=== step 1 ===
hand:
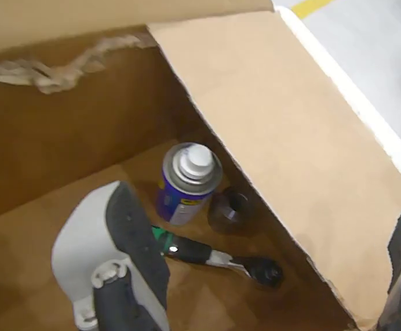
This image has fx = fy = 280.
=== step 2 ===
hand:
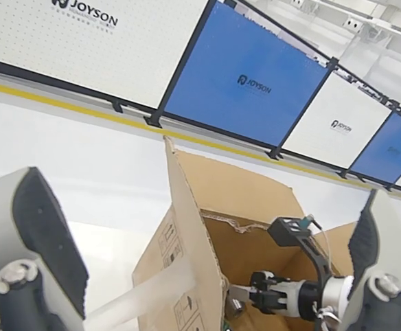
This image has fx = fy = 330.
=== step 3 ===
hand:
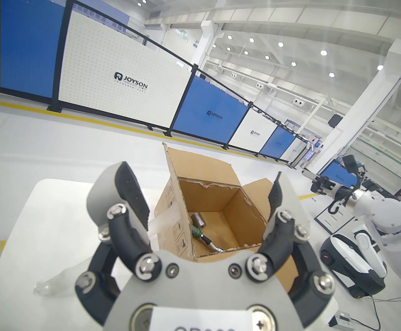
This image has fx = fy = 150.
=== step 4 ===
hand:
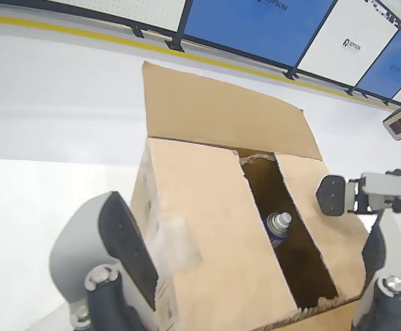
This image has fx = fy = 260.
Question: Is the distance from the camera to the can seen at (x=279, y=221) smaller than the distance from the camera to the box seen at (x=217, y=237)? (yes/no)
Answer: No

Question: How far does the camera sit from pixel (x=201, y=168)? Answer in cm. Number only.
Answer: 32.3

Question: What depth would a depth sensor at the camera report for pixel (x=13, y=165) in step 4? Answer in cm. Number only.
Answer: 42.1

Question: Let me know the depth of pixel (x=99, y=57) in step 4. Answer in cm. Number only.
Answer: 189.2

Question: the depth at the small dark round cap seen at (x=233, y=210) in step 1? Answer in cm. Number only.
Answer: 31.5

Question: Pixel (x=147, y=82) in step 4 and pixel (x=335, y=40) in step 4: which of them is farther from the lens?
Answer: pixel (x=335, y=40) in step 4

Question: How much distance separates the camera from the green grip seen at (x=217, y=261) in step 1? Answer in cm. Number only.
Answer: 29.3

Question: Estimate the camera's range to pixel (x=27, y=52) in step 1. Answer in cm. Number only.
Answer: 17.8

